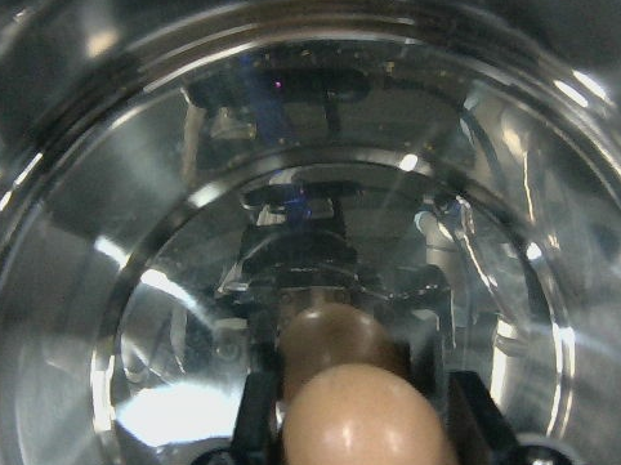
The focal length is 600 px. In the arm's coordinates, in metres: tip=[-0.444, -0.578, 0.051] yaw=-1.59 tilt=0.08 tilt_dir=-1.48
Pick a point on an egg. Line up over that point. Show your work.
Egg: pixel (370, 434)
Where the gripper would land: (361, 406)
Gap right in the image ≈ -0.003 m
Gap up in the image ≈ 0.010 m, after correcting for the viewing angle (in raw pixels, the point is below the landing spot)
Image right, in the arm's axes = (cos(yaw), sin(yaw)) = (cos(-1.59), sin(-1.59)) = (-0.019, -1.000)
Image up, in the arm's axes = (-sin(yaw), cos(yaw)) = (1.000, -0.019)
Move = gap right · image right + gap up · image up = -0.003 · (-0.019, -1.000) + 0.010 · (1.000, -0.019) = (0.010, 0.003) m
Goal = tip + move = (-0.444, -0.578) + (0.010, 0.003) = (-0.434, -0.575) m
Distance to move = √(0.010² + 0.003²) = 0.010 m
Lined up before moving (within 0.02 m)? 0.010 < 0.02, so yes
